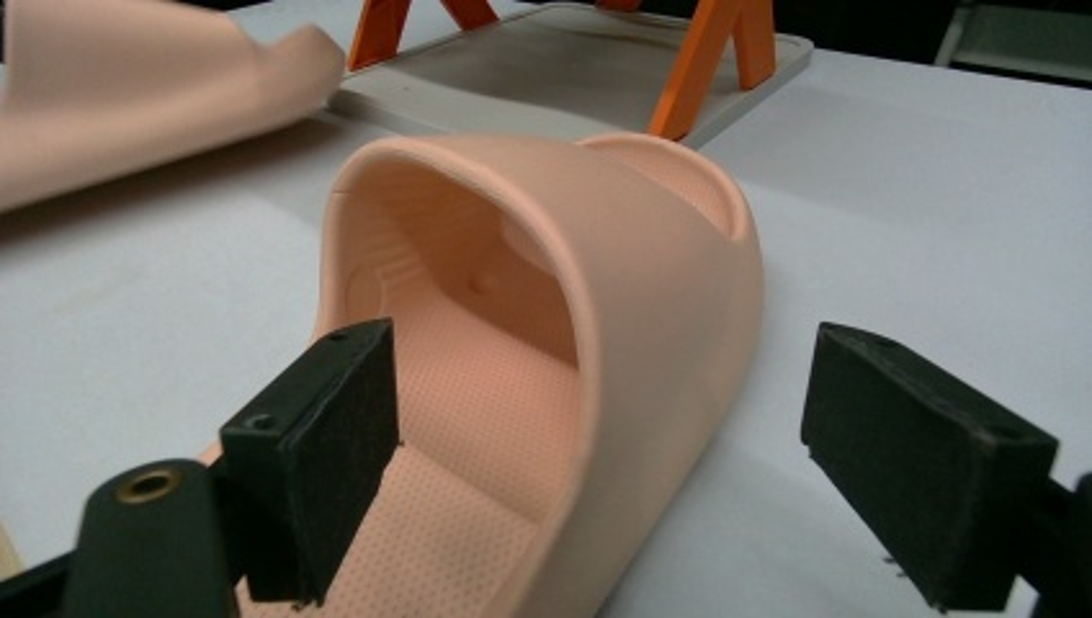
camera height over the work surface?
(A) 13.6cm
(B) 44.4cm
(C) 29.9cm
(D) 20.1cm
A
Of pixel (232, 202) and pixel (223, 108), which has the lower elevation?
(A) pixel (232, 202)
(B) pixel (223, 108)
A
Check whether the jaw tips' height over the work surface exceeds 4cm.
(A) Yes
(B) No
A
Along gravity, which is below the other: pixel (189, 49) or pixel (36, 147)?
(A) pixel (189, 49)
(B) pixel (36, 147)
B
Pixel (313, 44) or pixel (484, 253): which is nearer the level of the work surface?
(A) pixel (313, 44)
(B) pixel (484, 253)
B
